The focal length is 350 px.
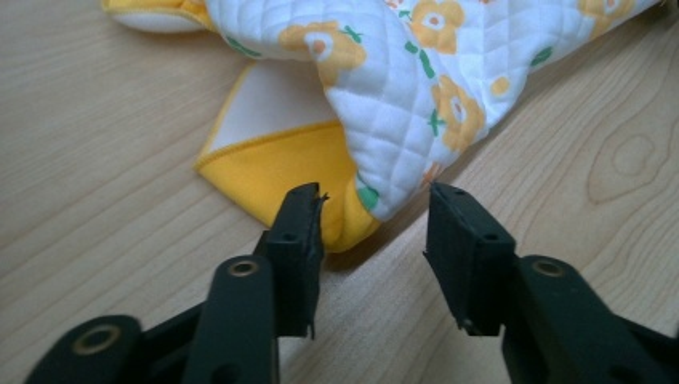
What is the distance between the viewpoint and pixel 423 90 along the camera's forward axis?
4.31 inches

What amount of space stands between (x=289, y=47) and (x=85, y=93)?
0.356 feet

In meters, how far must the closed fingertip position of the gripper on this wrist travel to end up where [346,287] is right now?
0.025

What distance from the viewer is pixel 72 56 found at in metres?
0.164

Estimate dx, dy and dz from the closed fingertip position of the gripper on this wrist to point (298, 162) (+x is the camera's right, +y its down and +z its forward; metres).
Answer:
(-0.024, -0.018, 0.012)

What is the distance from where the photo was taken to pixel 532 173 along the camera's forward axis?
13.6cm

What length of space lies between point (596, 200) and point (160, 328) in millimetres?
148

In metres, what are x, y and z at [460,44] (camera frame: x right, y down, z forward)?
(0.050, -0.062, 0.144)

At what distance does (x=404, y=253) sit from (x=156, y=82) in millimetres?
132

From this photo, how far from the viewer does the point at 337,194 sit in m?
0.104

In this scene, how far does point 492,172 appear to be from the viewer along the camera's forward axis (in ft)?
0.447

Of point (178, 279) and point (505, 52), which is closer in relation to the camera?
point (178, 279)

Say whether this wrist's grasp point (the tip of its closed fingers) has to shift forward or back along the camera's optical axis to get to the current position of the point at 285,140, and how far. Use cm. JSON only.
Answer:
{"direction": "forward", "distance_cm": 1.8}

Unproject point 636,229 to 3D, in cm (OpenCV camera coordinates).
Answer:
(10.8, 1.4, 12.6)

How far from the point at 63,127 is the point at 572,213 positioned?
0.680 ft

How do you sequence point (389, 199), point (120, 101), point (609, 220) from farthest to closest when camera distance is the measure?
point (120, 101) → point (609, 220) → point (389, 199)

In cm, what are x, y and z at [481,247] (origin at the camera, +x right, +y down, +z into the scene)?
(2.8, 1.1, 7.0)

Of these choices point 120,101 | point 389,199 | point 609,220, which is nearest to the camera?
point 389,199

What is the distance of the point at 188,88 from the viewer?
155 millimetres

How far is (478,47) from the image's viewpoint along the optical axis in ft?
0.474

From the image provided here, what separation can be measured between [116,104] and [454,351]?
6.51 inches

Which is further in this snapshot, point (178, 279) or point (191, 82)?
point (191, 82)

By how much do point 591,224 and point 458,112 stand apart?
0.212 feet

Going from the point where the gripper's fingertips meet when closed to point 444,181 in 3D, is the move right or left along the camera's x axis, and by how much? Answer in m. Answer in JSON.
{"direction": "right", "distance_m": 0.031}

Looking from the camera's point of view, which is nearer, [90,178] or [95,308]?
[95,308]

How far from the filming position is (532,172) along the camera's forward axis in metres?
0.136

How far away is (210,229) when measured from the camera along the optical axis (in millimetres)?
125
